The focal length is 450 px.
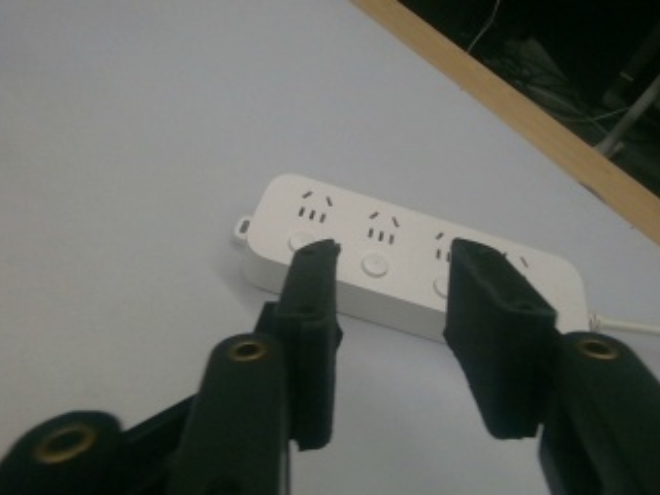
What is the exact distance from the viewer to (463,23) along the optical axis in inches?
69.34

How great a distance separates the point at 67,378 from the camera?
0.694 ft

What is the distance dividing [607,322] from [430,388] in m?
0.121

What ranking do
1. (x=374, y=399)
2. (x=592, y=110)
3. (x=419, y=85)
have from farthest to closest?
(x=592, y=110) → (x=419, y=85) → (x=374, y=399)

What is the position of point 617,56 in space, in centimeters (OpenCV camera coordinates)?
(100.6, -66.7, 152.4)

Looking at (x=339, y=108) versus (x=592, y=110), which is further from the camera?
(x=592, y=110)

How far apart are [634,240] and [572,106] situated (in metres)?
1.681

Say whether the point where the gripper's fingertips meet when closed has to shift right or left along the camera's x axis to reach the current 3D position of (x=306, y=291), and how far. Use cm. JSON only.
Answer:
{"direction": "left", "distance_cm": 1.7}

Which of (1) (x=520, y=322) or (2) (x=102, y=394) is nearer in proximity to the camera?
(1) (x=520, y=322)

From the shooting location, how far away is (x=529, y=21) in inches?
67.68

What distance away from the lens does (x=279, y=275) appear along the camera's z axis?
241mm

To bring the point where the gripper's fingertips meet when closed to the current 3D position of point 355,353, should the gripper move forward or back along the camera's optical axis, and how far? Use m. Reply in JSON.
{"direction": "forward", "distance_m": 0.134}

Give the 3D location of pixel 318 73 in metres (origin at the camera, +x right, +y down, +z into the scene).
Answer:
(-0.010, -0.153, 0.393)

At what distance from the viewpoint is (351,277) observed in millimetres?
237

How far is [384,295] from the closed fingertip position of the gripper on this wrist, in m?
0.126

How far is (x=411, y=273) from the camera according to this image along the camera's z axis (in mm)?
246

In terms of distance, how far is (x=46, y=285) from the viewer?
23.6 centimetres

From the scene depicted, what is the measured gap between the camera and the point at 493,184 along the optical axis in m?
0.350

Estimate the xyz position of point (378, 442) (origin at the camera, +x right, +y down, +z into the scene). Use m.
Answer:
(0.024, 0.097, 0.220)

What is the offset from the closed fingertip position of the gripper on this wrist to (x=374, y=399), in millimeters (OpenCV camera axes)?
(11, 71, 121)

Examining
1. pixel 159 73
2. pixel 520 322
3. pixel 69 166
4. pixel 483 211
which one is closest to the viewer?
pixel 520 322

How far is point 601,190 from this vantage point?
1.251 feet

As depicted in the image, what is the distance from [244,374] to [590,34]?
193.1 cm

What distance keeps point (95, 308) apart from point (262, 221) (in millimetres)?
97

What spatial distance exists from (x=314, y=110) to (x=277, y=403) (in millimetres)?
330

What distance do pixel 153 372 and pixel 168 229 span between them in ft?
0.287

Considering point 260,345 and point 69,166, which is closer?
point 260,345
